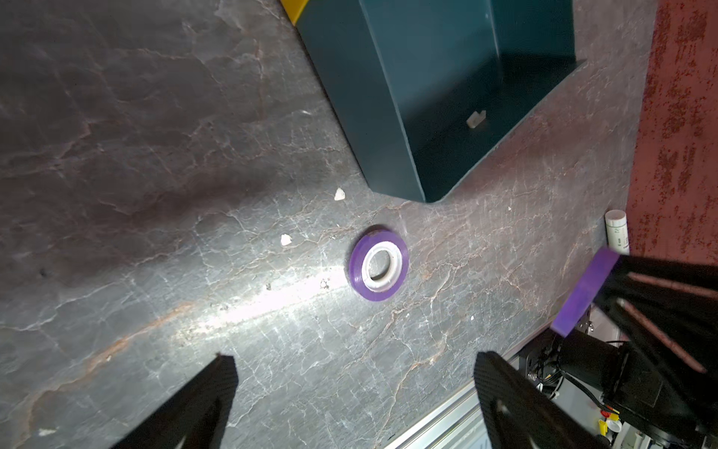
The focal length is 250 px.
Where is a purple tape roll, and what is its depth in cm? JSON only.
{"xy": [380, 240], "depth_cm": 19.8}
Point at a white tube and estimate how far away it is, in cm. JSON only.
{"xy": [617, 228], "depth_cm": 42.7}
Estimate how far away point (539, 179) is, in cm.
31.6
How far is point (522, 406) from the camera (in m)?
0.070
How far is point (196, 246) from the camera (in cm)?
14.5
